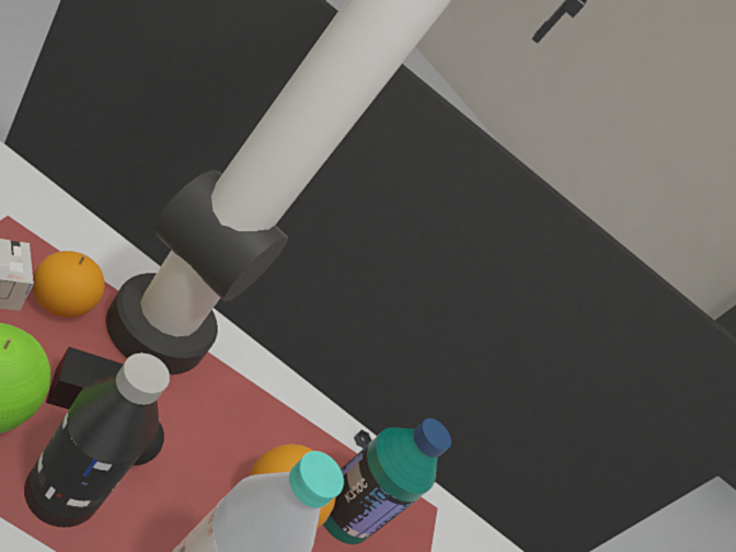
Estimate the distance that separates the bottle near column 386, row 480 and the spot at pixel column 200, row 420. 178 millimeters.
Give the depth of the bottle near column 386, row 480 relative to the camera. 601 millimeters.
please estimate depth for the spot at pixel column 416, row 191 1000 millimeters.
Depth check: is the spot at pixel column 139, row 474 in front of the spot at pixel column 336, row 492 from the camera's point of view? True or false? False.
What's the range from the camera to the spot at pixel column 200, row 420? 648 millimeters.
